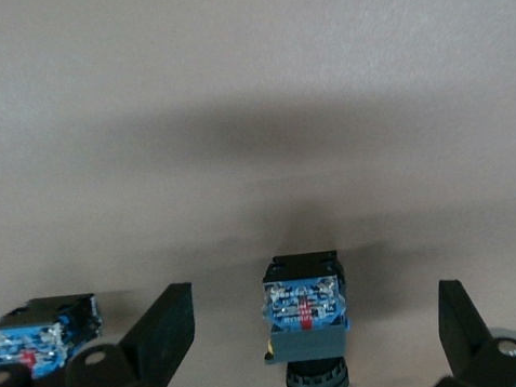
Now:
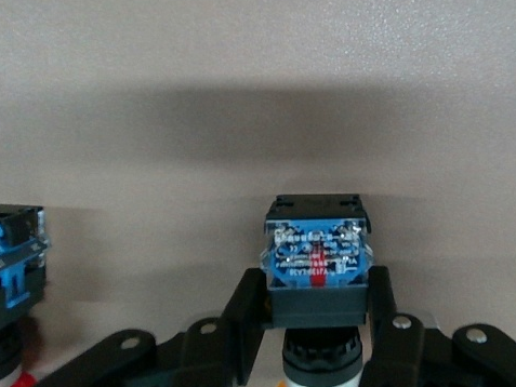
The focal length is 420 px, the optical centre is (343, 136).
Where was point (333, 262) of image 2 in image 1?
[316, 310]
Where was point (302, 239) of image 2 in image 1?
[291, 294]
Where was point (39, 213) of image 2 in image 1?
[91, 299]
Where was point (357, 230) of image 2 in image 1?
[331, 285]
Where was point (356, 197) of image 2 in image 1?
[334, 253]
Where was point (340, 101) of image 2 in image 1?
[310, 180]
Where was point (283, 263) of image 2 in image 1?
[279, 313]
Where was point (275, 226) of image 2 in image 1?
[270, 286]
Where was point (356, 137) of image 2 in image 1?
[327, 206]
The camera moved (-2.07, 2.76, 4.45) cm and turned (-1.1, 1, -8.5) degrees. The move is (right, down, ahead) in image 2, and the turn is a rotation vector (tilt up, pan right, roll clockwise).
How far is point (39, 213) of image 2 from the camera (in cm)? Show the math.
Match in image 1: (91, 299)
Lens distortion: small
Corrected for the turn = (91, 299) rotated by (1.1, -1, 8.5) degrees = (62, 252)
Parallax in y = 252 − 213 = 39 px
Pixels from centre = 252 − 136 = 116 px
Depth = (focal length × move down − pixels from centre × move ahead) ÷ parallax = (420 × 2.76 − 116 × 4.45) ÷ 39 = (1159.2 − 516.2) ÷ 39 = 643 ÷ 39 = 16.5 cm
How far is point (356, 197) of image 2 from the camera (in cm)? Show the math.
Match in image 1: (334, 253)
Lens distortion: small
Corrected for the turn = (334, 253) rotated by (1.1, -1, 8.5) degrees = (310, 241)
Parallax in x = 310 − 356 = -46 px
Pixels from centre = 310 − 343 = -33 px
Depth = (focal length × move right − pixels from centre × move ahead) ÷ parallax = (420 × (-2.07) − (-33) × 4.45) ÷ (-46) = (-869.4 − (-146.85)) ÷ (-46) = -722.55 ÷ (-46) = 15.7 cm
